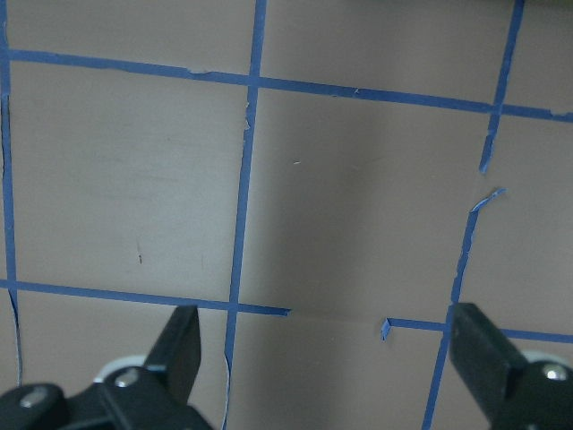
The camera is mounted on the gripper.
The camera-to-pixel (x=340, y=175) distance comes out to 0.426 meters.
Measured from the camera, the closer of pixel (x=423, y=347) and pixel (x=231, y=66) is pixel (x=231, y=66).
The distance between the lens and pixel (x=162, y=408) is 0.082 meters.
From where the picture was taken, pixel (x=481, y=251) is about 0.448 meters away.
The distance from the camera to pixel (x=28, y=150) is 0.412 meters.
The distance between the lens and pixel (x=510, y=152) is 0.424 meters.
